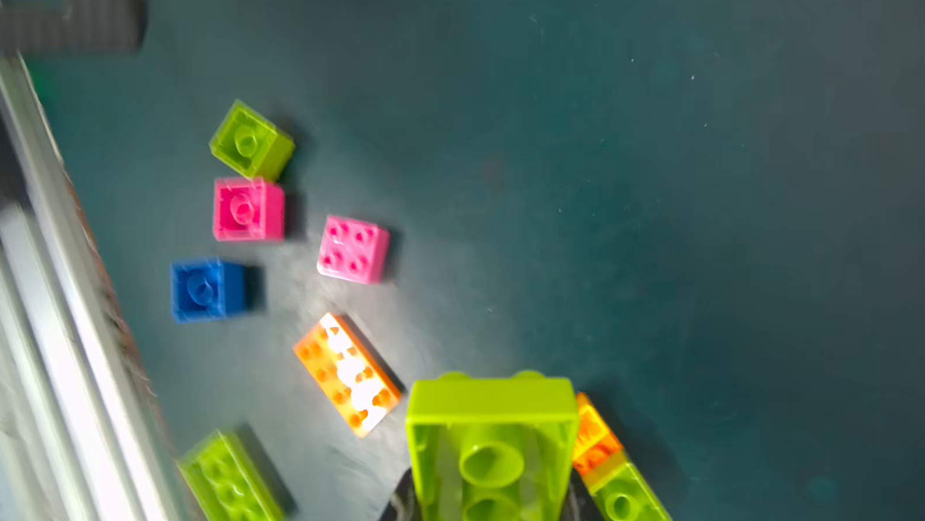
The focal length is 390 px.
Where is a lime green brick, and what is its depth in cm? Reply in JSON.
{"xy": [245, 515], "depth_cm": 23.4}
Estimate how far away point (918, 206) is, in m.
0.228
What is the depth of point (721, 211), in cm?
23.7
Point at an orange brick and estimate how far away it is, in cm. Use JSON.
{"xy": [334, 355], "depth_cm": 23.9}
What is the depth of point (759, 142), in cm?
23.8
